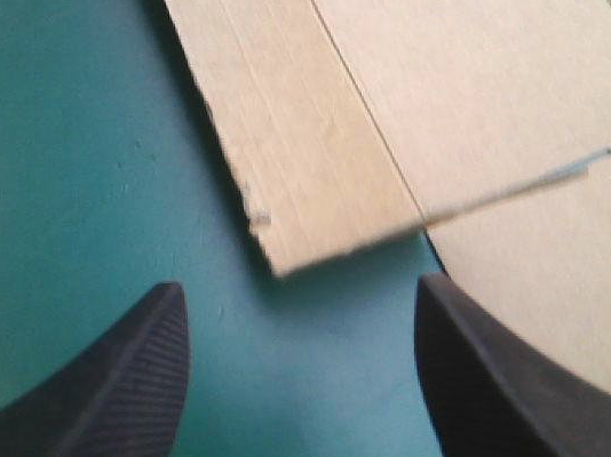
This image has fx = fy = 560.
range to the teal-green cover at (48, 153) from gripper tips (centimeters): 20.1
